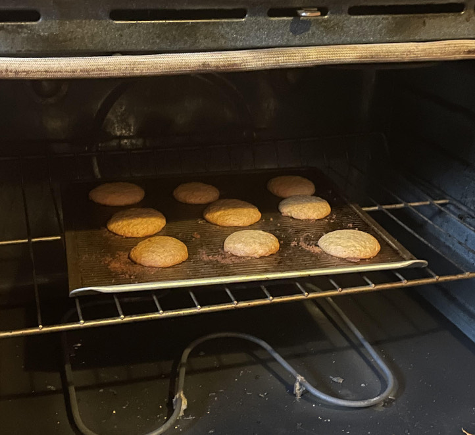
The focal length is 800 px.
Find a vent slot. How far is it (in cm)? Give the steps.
Location: (176, 14)
Endpoints: (109, 14), (246, 13)
Size in the image = √((246 - 109)² + (14 - 13)²) = 137 px
Physical size ≈ 12.4 cm
Depth = focal length × physical size / size in the image = 800 × 12.4 / 137 = 72.4 cm
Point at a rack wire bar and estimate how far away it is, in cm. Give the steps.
Location: (31, 248)
Endpoints: (20, 160), (40, 328)
Size in the image = √((40 - 20)² + (328 - 160)²) = 169 px
Physical size ≈ 19.0 cm
Depth = focal length × physical size / size in the image = 800 × 19.0 / 169 = 89.9 cm
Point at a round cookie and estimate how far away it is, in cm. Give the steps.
Location: (349, 244)
Endpoints: (318, 241), (380, 247)
Size in the image = √((380 - 318)² + (247 - 241)²) = 62 px
Physical size ≈ 7.0 cm
Depth = focal length × physical size / size in the image = 800 × 7.0 / 62 = 90.3 cm
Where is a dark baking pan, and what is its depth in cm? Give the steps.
Location: (207, 239)
Endpoints: (68, 239), (423, 260)
Size in the image = √((423 - 68)² + (260 - 239)²) = 356 px
Physical size ≈ 41.1 cm
Depth = focal length × physical size / size in the image = 800 × 41.1 / 356 = 92.4 cm
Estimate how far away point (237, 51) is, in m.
0.729
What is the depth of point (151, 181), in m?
1.062
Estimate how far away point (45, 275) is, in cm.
107.1
